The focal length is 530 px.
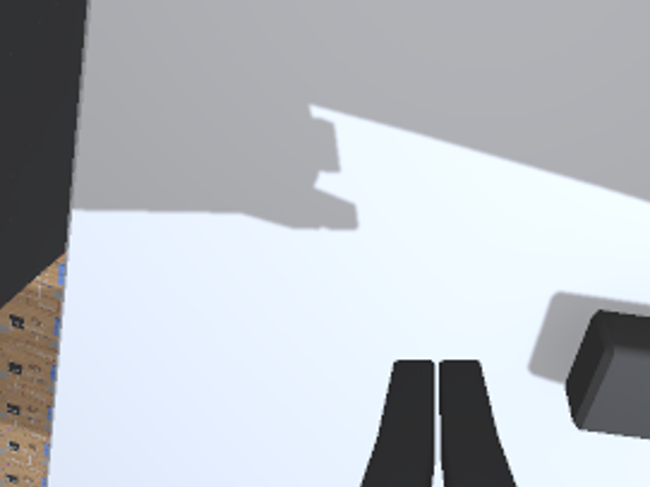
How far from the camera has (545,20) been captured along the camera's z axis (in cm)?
11.4

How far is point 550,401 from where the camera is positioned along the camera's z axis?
0.18 m

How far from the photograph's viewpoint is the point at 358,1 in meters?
0.12

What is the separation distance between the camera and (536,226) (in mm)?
143

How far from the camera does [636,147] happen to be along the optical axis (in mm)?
124

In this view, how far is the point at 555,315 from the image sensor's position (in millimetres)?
158

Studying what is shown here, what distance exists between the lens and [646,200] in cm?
13.1

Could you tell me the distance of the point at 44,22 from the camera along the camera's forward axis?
55.0 cm
